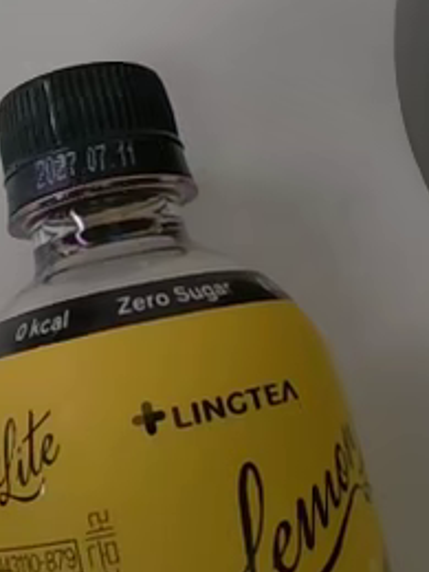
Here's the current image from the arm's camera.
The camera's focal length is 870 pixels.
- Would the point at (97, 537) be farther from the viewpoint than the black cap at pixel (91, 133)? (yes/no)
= No.
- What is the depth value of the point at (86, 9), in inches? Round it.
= 7
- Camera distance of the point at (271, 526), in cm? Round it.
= 11
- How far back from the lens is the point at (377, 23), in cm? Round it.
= 19
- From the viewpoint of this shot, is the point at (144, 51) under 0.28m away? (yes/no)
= Yes.
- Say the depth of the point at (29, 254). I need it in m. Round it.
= 0.18
